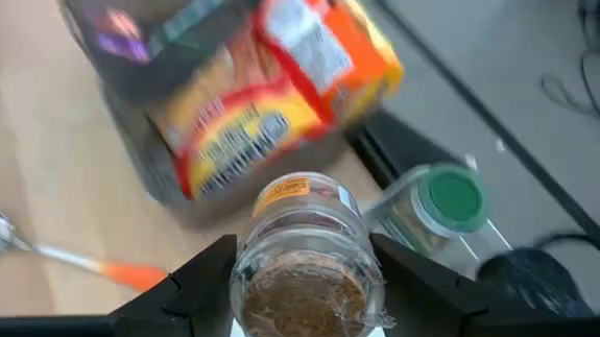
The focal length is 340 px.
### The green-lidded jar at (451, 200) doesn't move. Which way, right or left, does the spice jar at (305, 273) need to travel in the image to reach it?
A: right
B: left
A

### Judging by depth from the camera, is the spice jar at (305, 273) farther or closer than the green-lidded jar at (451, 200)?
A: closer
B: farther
A

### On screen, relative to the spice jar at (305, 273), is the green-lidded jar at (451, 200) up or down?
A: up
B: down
A

